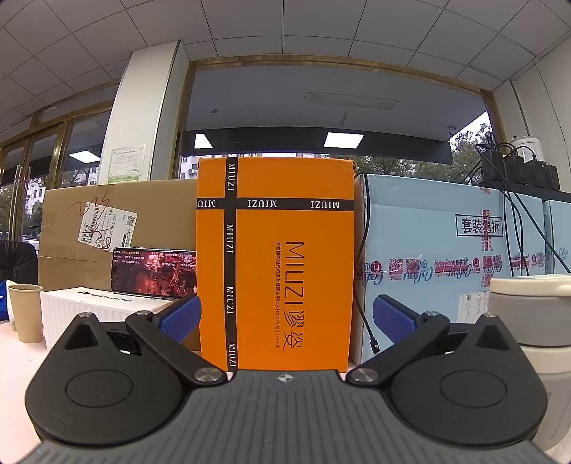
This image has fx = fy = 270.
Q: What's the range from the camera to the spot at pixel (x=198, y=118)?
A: 10.9 ft
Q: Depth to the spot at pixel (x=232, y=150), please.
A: 12.0 ft
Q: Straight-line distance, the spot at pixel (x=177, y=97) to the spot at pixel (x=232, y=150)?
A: 5.6 ft
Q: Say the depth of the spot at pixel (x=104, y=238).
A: 1.3 ft
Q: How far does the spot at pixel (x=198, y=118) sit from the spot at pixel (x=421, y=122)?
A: 10.3 ft
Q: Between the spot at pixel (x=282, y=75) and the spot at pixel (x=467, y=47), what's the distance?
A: 6.4 ft
